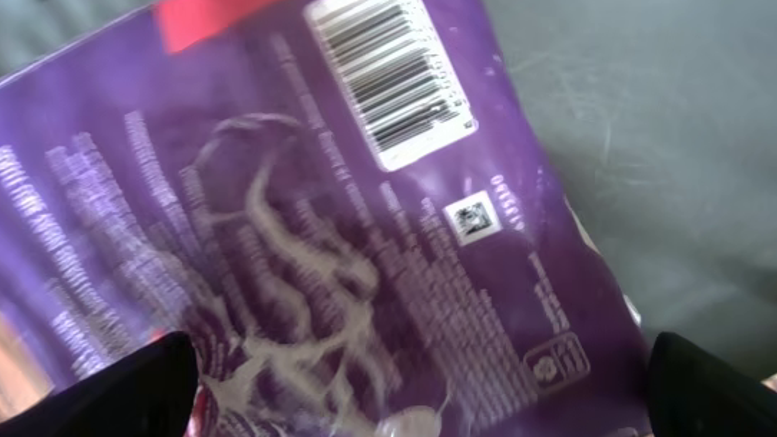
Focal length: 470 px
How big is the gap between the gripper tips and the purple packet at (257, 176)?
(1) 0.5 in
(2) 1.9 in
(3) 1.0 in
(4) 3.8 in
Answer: (2)
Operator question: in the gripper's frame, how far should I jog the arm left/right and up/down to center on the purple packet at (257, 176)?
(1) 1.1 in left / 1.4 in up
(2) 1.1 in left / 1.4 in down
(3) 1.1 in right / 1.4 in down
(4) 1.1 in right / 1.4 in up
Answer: (1)
